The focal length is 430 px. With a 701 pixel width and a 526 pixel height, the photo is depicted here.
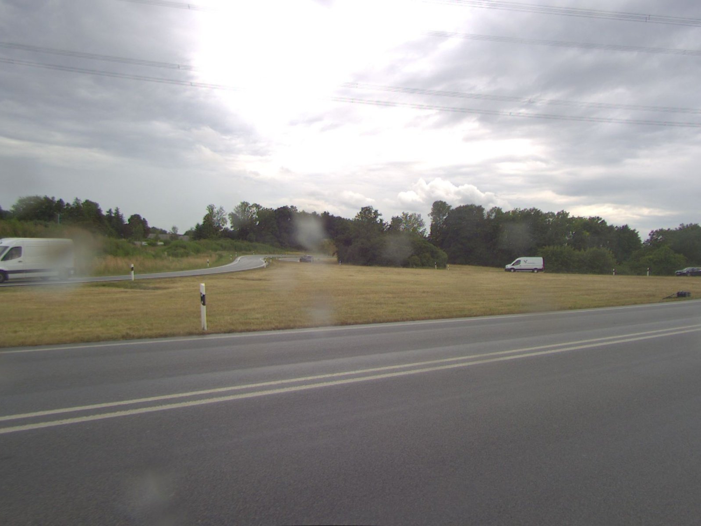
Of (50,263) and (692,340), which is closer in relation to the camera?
(692,340)

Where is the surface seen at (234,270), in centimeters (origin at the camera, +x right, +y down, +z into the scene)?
(-1088, 71, 3995)

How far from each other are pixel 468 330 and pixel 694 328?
612cm

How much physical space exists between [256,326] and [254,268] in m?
36.2

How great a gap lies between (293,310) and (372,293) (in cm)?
738

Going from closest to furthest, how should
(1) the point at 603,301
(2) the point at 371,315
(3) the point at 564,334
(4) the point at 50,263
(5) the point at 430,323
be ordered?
1. (3) the point at 564,334
2. (5) the point at 430,323
3. (2) the point at 371,315
4. (1) the point at 603,301
5. (4) the point at 50,263

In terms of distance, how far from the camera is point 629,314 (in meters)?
14.5

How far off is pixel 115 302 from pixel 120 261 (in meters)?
30.0

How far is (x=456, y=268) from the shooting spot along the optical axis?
58459 mm

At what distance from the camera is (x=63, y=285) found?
69.6 ft

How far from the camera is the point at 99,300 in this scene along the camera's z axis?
47.7 ft

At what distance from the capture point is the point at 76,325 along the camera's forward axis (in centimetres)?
982

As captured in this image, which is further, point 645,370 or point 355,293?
point 355,293

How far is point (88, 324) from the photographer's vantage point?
1000 centimetres

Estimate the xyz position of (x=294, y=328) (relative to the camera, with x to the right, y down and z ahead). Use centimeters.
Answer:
(-133, 148, 1018)

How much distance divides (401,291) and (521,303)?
570cm

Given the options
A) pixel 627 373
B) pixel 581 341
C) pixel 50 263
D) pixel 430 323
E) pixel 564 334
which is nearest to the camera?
pixel 627 373

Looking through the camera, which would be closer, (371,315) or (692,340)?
(692,340)

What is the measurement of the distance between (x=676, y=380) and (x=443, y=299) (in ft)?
41.6

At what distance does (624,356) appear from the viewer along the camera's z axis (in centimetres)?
770

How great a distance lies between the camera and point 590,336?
9649mm

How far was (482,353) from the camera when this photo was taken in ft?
25.4

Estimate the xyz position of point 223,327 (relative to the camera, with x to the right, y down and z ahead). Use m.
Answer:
(-2.85, 1.39, 9.51)
